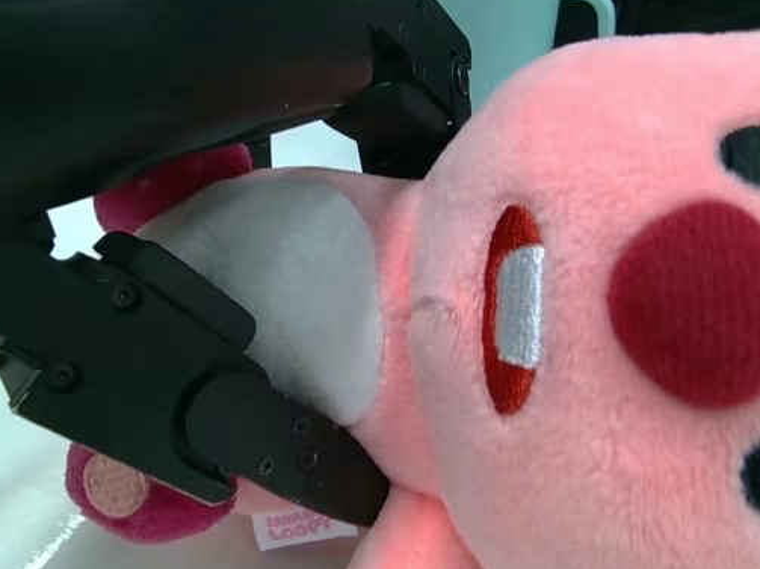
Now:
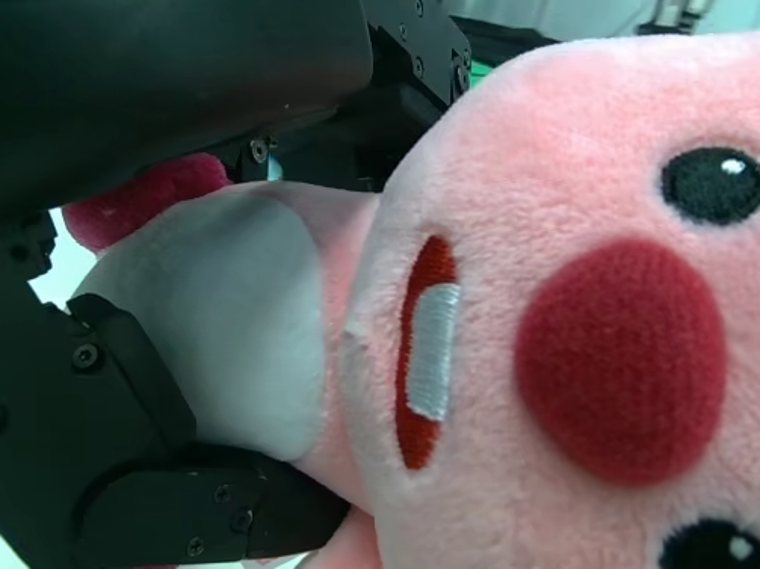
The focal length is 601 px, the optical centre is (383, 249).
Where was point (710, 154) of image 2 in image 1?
moved
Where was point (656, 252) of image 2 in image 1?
moved
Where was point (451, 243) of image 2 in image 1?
moved
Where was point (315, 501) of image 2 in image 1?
on the gripper
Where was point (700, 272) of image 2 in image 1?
moved
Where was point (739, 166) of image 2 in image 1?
moved
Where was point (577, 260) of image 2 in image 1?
moved
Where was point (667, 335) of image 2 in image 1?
moved
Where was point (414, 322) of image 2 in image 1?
moved
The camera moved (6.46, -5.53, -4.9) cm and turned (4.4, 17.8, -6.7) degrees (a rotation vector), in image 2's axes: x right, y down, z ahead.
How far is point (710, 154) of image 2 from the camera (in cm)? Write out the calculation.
In image 1: it moved, so can't triangulate
Estimated depth ~ 6.4 cm
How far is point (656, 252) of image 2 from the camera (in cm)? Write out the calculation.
In image 1: it moved, so can't triangulate
Estimated depth ~ 6.2 cm
